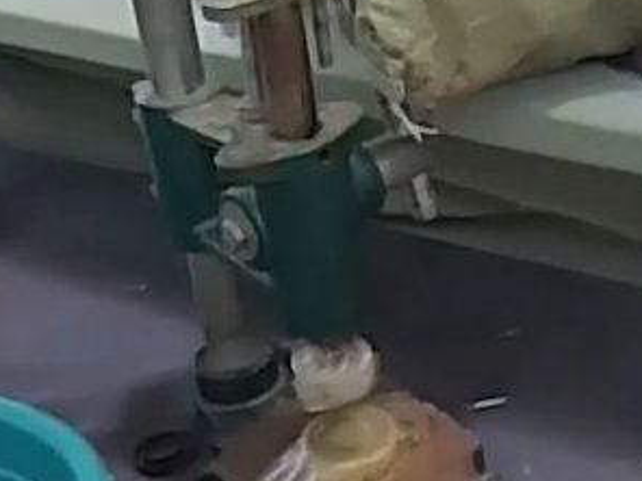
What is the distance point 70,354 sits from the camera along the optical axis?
86.4 cm

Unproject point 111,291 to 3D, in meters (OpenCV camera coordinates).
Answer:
(-0.150, 0.037, 0.941)

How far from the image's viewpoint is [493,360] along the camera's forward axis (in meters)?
0.763

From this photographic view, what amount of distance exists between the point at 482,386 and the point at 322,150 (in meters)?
0.250

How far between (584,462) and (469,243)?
0.809ft

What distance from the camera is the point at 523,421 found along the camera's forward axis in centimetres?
71.0

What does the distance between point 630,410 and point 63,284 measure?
456 millimetres

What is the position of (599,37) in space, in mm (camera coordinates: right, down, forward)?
(154, -113, 668)

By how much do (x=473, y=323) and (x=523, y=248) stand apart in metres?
0.097

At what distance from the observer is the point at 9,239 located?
1.027 m

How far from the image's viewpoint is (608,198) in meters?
0.818

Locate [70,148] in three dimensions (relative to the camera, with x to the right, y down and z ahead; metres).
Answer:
(-0.227, -0.086, 1.187)

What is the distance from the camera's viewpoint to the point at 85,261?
0.988 metres

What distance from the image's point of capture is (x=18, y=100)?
117.8 cm

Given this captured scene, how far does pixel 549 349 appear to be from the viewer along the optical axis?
0.755 meters

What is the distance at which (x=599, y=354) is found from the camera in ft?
2.413

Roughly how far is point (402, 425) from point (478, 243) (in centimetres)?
23.3
